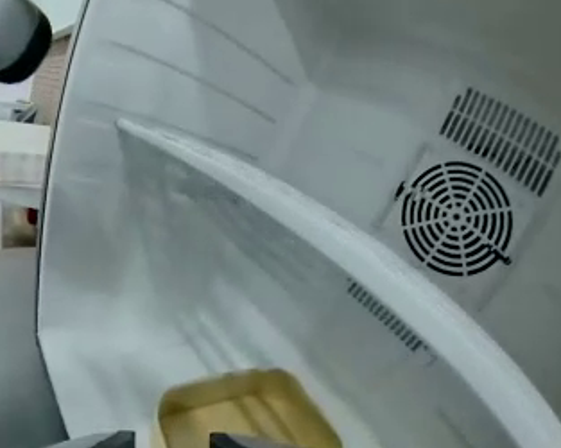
[request] Looking at this photo, would you say point (x=321, y=275) is nearer to the camera than point (x=233, y=49)? Reply YES or NO.
[reply] NO
[request] How far away does point (x=128, y=294) sit from the point where this was shot? No need to be exact.
[reply] 24 cm
[request] Estimate depth: point (x=233, y=223). No need to be exact.
[reply] 30 cm
[request] More than 40 cm between the camera and point (x=377, y=339)? Reply YES or NO.
[reply] NO
[request] Depth reading at point (x=296, y=94)? No need to be exact.
[reply] 28 cm
[request] What depth does the camera see point (x=11, y=137) at? No need to be exact.
[reply] 86 cm
